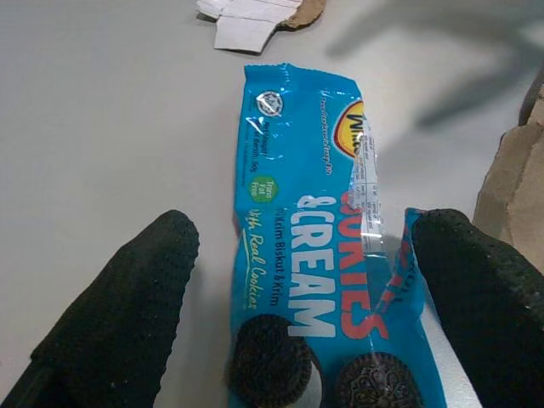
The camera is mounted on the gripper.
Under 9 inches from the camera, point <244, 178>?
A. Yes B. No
A
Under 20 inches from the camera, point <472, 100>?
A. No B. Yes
B
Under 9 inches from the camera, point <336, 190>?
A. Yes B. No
A
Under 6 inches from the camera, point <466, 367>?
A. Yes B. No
A
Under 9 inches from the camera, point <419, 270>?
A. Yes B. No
A
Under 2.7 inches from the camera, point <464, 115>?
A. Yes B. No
B
